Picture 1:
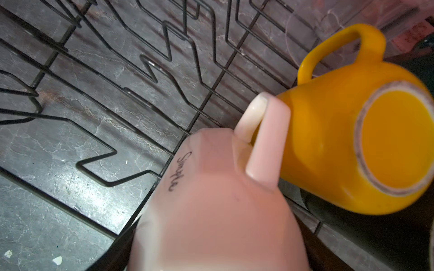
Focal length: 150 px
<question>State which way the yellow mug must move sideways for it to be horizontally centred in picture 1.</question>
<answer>left</answer>
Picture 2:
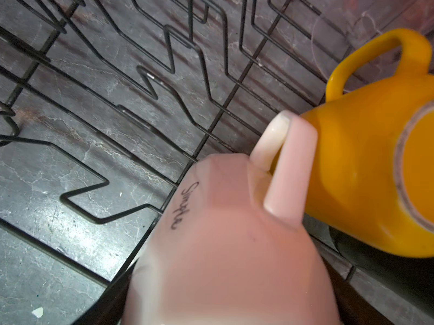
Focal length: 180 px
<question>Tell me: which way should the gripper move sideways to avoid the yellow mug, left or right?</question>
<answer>left</answer>
